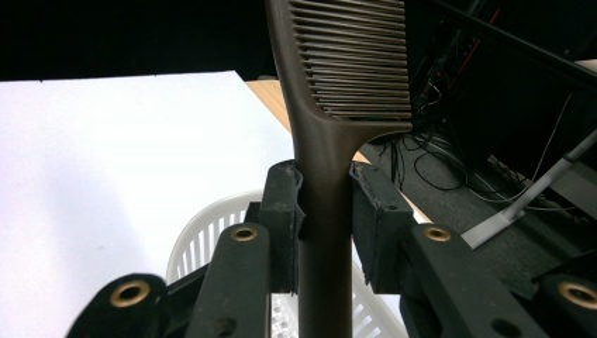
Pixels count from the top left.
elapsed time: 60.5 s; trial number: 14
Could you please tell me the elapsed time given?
60.5 seconds

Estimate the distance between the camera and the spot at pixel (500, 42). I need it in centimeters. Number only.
79.0

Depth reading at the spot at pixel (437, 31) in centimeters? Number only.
166.5

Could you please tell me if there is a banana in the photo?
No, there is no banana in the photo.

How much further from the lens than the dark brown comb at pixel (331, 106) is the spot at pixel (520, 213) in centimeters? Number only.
130.4

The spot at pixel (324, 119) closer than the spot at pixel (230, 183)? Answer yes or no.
Yes.

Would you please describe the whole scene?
A dark comb is held upright between two black gripper fingers, above a white slotted basket. The basket stands by a large white surface with a wooden edge. In the dim background on the right there are tangled cables on a dark floor and a pale metal leg or pole.

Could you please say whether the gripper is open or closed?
The gripper is closed around the object it is holding.

